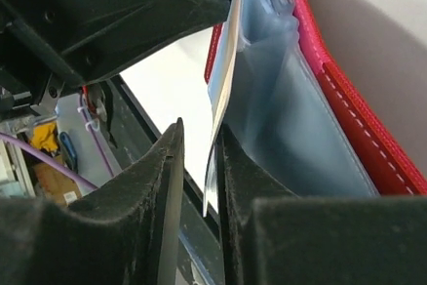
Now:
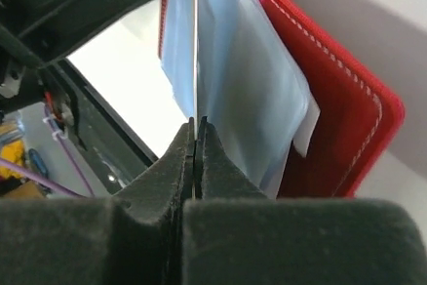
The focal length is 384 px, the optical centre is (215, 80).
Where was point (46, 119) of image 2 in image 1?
[80, 109]
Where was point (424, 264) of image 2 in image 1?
on the gripper
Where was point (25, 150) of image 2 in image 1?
[58, 132]
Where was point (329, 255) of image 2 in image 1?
on the gripper
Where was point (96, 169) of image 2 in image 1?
[124, 168]
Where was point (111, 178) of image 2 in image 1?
hidden
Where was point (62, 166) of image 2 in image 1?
[92, 155]
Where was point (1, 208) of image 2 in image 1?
on the gripper
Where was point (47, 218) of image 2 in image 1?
on the gripper
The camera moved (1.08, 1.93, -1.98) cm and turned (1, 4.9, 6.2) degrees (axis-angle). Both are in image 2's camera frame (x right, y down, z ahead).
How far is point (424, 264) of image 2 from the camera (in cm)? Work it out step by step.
Same point in image 1: it moves with the camera, so can't triangulate
Depth ≈ 3.1 cm
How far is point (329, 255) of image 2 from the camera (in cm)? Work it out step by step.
Same point in image 1: it moves with the camera, so can't triangulate
Depth ≈ 3.1 cm
